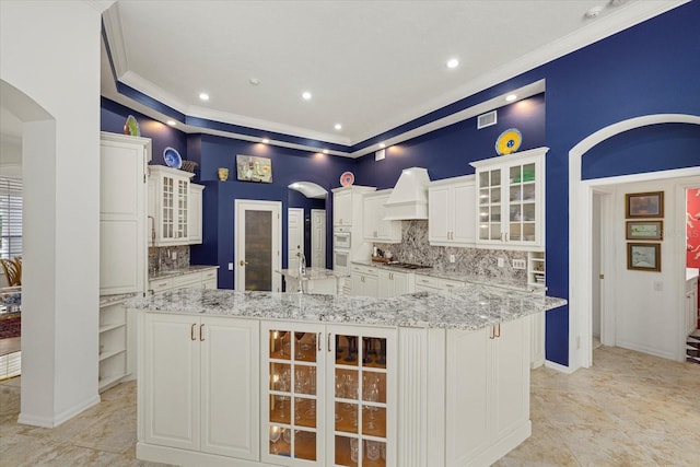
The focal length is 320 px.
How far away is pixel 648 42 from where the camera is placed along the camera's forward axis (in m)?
2.81

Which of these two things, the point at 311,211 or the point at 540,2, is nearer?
the point at 540,2

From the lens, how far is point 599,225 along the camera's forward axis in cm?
433

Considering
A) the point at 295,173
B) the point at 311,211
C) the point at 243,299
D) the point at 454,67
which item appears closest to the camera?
the point at 243,299

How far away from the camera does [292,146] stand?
6.48 metres

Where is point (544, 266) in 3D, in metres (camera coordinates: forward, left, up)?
(3.70, -2.26, -0.38)

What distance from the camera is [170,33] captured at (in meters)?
3.23

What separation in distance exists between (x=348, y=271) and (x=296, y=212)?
3.33 m

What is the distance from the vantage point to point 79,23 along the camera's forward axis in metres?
2.60

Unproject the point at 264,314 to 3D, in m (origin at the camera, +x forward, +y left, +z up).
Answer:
(1.87, 0.51, -0.48)

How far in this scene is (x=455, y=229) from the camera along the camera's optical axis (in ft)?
15.3

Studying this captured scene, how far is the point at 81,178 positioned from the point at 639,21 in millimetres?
5055

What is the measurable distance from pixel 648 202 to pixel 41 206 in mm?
6226

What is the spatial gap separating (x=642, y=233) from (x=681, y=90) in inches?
78.0

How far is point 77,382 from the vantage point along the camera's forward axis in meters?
2.62

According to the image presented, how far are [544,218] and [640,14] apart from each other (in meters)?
1.96

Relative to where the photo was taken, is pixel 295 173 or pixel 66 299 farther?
pixel 295 173

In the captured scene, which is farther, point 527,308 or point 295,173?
point 295,173

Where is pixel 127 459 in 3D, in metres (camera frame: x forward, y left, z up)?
(2.08, 1.46, -1.49)

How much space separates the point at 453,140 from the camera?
16.8ft

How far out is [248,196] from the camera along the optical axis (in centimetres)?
605

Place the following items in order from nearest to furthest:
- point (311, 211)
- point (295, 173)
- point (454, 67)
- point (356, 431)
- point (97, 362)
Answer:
point (356, 431) < point (97, 362) < point (454, 67) < point (295, 173) < point (311, 211)

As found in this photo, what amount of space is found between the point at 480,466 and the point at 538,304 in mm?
1056
